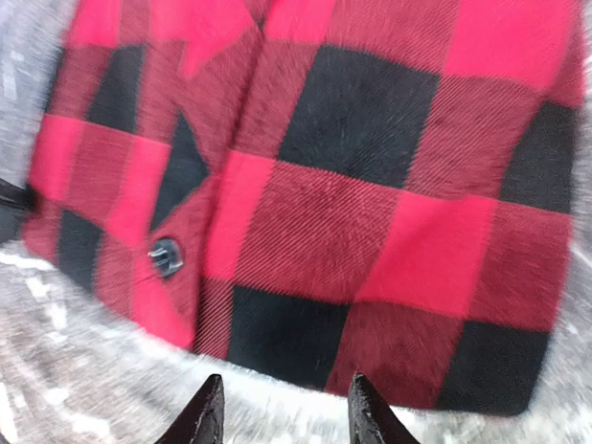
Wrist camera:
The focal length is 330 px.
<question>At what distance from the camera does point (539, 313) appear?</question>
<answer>around 90 millimetres</answer>
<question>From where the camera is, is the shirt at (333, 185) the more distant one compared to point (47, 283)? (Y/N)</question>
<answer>N</answer>
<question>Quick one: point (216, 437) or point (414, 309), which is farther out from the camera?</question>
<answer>point (414, 309)</answer>
